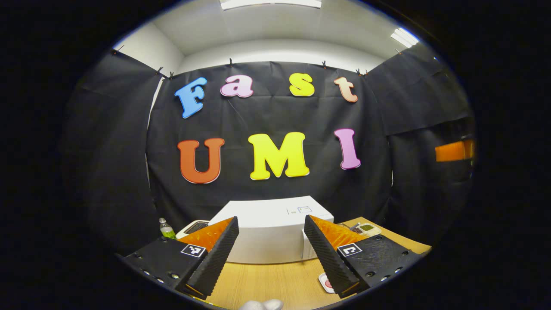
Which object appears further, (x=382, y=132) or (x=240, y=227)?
(x=382, y=132)

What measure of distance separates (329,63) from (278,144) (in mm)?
970

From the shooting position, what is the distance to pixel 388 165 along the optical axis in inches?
28.71

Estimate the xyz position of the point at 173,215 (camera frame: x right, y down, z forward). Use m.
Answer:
(-0.650, 0.420, 0.629)

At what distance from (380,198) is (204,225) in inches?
42.35

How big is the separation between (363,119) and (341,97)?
0.771ft

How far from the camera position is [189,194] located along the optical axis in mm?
663

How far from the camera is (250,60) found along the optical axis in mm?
817

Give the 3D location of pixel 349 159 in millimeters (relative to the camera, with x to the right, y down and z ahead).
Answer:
(470, 19, 778)

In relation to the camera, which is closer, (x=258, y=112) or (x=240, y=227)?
(x=240, y=227)

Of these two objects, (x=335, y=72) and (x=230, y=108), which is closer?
(x=230, y=108)

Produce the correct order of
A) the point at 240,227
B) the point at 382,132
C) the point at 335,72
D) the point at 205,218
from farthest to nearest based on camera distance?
the point at 335,72, the point at 382,132, the point at 205,218, the point at 240,227

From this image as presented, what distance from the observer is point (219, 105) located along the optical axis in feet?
2.48

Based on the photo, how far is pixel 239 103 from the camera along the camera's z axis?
2.522ft

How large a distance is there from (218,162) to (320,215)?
0.60 meters

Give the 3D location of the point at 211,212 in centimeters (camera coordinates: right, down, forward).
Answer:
(-36.4, 36.4, 67.5)

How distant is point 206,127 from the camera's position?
0.73 m

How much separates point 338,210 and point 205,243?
2.825 ft

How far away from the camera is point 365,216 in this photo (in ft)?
2.39

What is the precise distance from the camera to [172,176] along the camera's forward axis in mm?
649

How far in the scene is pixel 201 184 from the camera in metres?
0.69

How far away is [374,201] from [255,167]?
2.833 feet

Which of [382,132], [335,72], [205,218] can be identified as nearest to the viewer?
[205,218]
